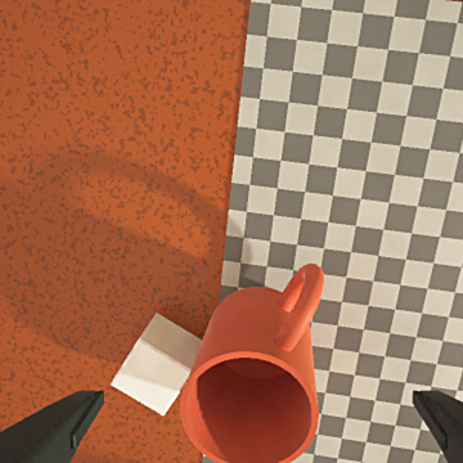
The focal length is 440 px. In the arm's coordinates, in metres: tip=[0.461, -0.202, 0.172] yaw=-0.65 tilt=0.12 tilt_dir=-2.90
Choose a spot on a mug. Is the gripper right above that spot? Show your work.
Mug: pixel (251, 390)
Going straight down, the gripper lands at: (272, 262)
Error right in the image ≈ -0.012 m
Error up in the image ≈ -0.078 m
Image right, in the arm's axes = (cos(yaw), sin(yaw)) = (cos(-0.65), sin(-0.65)) = (0.796, -0.605)
Image up, in the arm's axes = (-sin(yaw), cos(yaw)) = (0.605, 0.796)
Move = error right × image right + error up × image up = -0.012 × (0.796, -0.605) + (-0.078) × (0.605, 0.796) = (-0.057, -0.055) m
Target = tip + move = (0.461, -0.202) + (-0.057, -0.055) = (0.404, -0.257) m
Length of the move = √((-0.057)² + (-0.055)²) = 0.079 m
Lined up (within 0.02 m)? 0.079 ≥ 0.02, so no
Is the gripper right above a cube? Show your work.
Cube: pixel (158, 364)
Going straight down, the gripper lands at: (272, 262)
Error right in the image ≈ -0.065 m
Error up in the image ≈ -0.052 m
Image right, in the arm's axes = (cos(yaw), sin(yaw)) = (cos(-0.65), sin(-0.65)) = (0.796, -0.605)
Image up, in the arm's axes = (-sin(yaw), cos(yaw)) = (0.605, 0.796)
Move = error right × image right + error up × image up = -0.065 × (0.796, -0.605) + (-0.052) × (0.605, 0.796) = (-0.083, -0.002) m
Target = tip + move = (0.461, -0.202) + (-0.083, -0.002) = (0.378, -0.204) m
Length of the move = √((-0.083)² + (-0.002)²) = 0.083 m
Lined up (within 0.02 m)? 0.083 ≥ 0.02, so no
